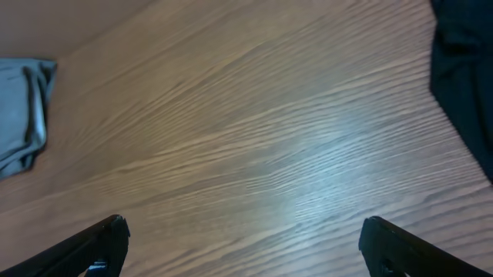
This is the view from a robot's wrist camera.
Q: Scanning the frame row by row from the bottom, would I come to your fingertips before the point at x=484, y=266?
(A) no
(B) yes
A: (A)
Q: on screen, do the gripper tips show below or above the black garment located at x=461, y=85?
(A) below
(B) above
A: (A)
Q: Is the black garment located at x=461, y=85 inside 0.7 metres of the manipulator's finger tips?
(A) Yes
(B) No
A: (A)
